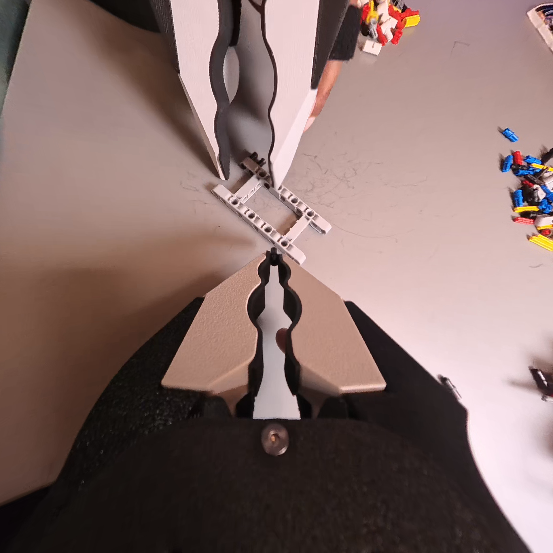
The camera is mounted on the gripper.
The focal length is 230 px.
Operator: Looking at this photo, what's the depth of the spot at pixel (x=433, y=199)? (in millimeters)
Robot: Around 205 mm
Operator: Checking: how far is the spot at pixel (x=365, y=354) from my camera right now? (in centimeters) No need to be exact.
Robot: Around 7 cm
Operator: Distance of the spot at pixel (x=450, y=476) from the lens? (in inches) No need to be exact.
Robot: Around 2 in
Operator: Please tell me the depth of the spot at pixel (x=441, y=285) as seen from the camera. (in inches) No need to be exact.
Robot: Around 8 in
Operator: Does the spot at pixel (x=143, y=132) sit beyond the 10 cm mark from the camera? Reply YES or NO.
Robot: YES
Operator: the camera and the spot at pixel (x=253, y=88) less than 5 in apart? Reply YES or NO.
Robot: NO
